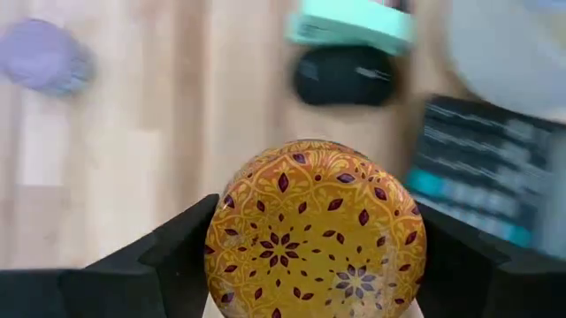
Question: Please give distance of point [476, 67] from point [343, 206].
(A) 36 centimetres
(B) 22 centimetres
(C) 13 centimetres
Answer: B

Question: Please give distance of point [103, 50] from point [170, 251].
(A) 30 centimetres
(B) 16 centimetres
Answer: A

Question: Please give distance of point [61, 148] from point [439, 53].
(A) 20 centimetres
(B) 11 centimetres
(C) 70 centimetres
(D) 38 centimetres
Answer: D

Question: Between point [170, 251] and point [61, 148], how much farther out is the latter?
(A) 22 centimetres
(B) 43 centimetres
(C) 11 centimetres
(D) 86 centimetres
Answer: A

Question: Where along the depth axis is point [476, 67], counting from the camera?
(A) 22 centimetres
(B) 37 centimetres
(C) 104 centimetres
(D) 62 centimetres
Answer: A

